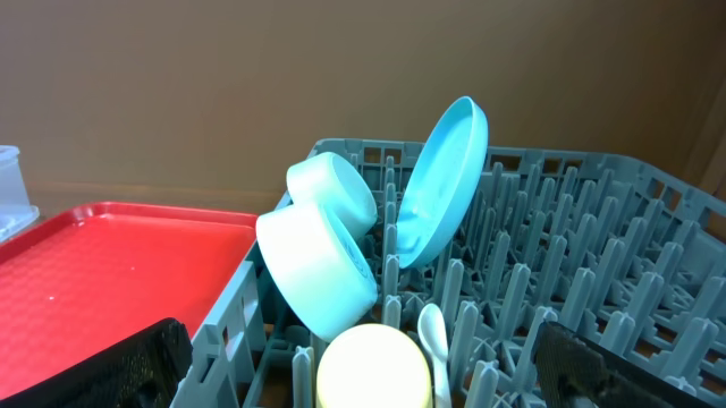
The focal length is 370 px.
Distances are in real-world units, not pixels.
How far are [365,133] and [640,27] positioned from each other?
16.41 inches

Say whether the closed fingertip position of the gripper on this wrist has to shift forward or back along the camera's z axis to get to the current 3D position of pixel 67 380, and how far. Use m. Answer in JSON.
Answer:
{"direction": "back", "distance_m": 0.033}

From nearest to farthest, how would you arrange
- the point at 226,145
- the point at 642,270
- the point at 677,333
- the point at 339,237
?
the point at 339,237 < the point at 677,333 < the point at 642,270 < the point at 226,145

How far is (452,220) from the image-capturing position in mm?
302

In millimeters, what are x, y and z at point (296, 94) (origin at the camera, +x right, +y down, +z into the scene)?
(-97, -168, 570)

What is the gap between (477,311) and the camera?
24.7 cm

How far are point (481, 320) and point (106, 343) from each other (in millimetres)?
340

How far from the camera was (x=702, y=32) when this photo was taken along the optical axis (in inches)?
20.22

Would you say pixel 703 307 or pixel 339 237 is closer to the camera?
pixel 339 237

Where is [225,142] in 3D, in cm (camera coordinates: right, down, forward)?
(-22.2, -10.1, 60.7)

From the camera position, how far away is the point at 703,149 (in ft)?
1.884

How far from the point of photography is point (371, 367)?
0.604 ft

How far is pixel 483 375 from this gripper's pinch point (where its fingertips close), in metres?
0.142

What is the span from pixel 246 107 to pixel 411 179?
293 mm

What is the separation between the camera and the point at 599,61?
0.535 m

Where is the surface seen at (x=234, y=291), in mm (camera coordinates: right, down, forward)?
(-83, 59, 243)

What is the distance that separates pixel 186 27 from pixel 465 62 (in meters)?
0.414

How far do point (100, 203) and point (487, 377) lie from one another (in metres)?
0.565

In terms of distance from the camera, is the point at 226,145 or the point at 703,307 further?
the point at 226,145

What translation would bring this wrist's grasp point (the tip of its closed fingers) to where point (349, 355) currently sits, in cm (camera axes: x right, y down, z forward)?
(-0.5, 4.4, 9.5)

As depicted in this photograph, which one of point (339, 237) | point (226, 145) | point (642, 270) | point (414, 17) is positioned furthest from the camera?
point (226, 145)

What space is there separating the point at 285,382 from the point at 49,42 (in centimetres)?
62.0

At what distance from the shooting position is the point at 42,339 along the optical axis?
12.80 inches

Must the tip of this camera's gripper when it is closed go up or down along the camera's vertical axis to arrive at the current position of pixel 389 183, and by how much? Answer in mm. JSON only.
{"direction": "up", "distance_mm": 66}

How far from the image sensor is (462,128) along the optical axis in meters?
0.398

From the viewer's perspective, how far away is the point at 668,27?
513mm

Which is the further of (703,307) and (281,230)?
(703,307)
